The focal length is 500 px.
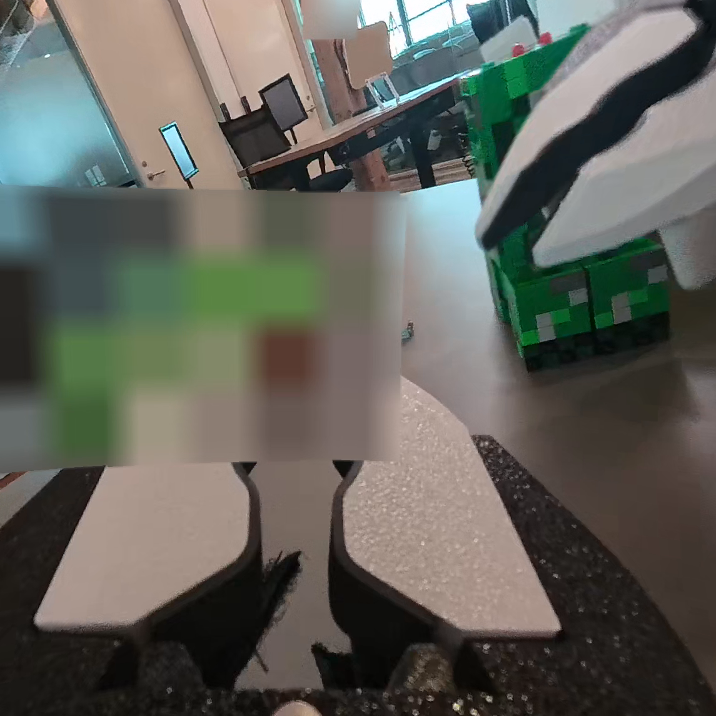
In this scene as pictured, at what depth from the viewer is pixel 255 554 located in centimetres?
7.0

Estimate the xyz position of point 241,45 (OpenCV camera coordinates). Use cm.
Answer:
(-106.4, -266.6, 443.2)

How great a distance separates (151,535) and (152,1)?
4932 mm

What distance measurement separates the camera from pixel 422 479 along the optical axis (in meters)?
0.086

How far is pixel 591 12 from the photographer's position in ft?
1.421

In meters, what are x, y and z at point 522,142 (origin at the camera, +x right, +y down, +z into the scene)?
(0.048, -0.064, 0.167)

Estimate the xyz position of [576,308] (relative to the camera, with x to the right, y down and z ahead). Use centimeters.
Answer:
(10.4, -2.2, 26.8)

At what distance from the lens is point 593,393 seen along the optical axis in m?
0.256

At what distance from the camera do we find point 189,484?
8.0 centimetres

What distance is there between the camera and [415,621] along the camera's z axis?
6.5 centimetres

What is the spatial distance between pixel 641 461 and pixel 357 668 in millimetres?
134

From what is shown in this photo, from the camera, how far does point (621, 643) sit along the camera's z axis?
0.212 feet

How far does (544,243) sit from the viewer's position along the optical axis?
0.143 metres

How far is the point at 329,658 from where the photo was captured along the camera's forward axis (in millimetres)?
167
